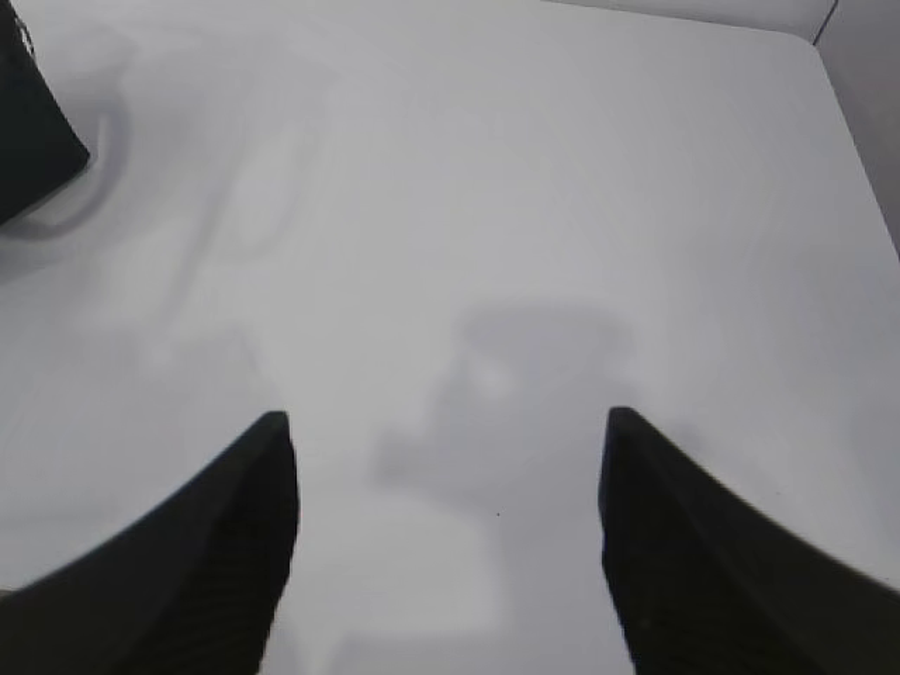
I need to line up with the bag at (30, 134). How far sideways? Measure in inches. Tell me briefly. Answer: Probably 9.7 in left.
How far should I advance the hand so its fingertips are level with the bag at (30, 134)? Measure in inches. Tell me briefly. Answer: Estimated 13.2 in.
